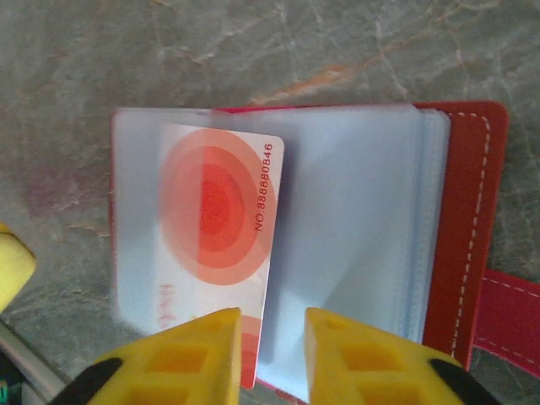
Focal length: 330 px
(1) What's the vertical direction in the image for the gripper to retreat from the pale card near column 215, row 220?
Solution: down
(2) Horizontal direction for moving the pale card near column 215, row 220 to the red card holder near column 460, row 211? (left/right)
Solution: right
